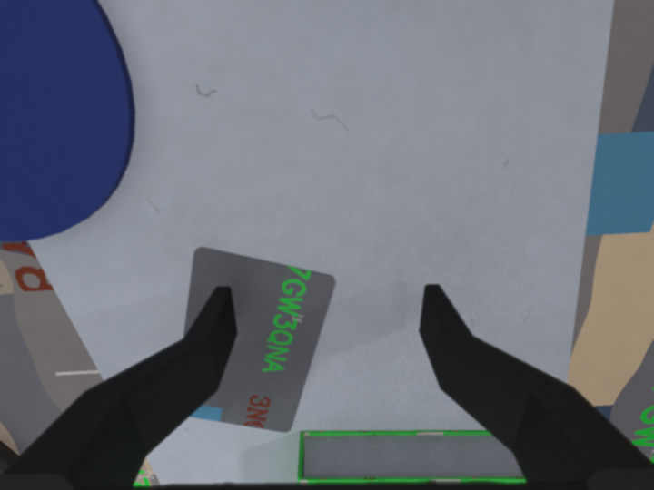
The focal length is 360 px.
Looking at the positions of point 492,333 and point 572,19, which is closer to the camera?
point 572,19

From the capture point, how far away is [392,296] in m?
0.14

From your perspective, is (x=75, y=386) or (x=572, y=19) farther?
(x=75, y=386)

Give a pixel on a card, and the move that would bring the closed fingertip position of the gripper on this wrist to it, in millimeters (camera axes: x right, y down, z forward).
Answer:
(265, 336), offset (-26, 13, 12)

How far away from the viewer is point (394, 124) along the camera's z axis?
0.380ft

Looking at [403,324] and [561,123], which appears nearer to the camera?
[561,123]

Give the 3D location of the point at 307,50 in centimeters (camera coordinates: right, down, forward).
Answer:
(-0.6, -5.8, 10.7)

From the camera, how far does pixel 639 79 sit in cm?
11.2

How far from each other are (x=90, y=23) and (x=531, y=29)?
127 mm

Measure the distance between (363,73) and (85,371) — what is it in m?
0.16

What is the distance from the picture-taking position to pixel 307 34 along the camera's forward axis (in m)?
0.10

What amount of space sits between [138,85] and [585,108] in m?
0.14

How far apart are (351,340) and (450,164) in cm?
8.0

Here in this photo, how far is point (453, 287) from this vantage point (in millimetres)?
140

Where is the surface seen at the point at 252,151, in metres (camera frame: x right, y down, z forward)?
(-0.025, -0.031, 0.118)

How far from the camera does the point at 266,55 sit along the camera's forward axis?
0.11m

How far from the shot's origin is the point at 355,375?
0.514ft

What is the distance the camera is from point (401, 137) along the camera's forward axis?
11.7cm
